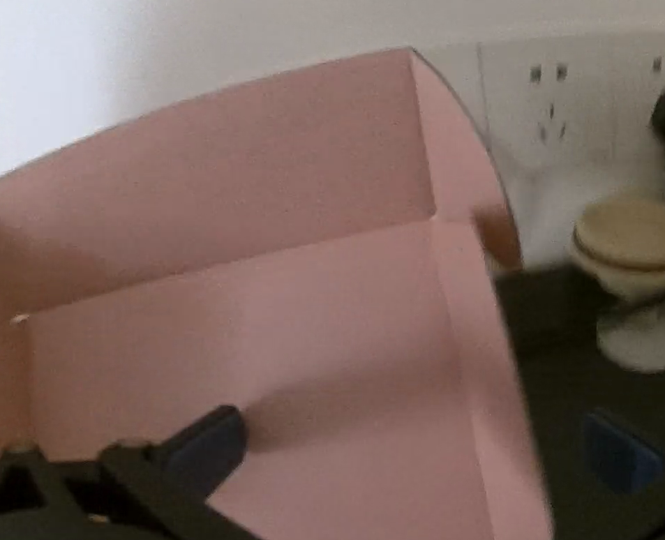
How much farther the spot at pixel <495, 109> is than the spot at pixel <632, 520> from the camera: 0.23 m.
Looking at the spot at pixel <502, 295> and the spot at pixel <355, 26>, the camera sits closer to the spot at pixel <355, 26>.
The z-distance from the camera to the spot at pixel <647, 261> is 0.26 m.
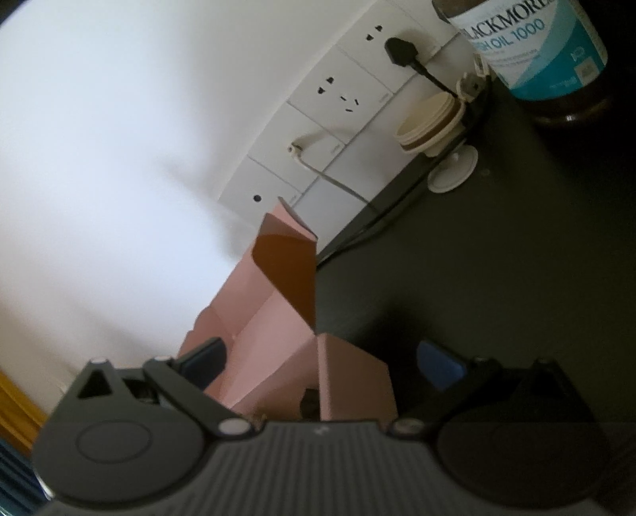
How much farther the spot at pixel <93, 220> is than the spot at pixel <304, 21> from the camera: 0.18 m.
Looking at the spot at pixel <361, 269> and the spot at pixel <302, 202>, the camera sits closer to the spot at pixel <361, 269>.
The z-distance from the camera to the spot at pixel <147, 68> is 0.26 m.
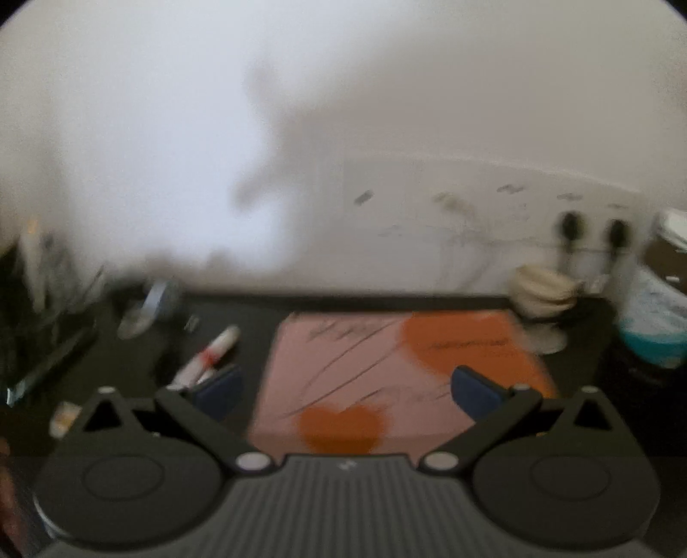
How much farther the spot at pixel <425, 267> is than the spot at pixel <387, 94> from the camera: 0.09 m.
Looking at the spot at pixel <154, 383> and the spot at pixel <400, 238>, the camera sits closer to the spot at pixel <154, 383>.
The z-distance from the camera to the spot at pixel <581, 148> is 0.28 m.
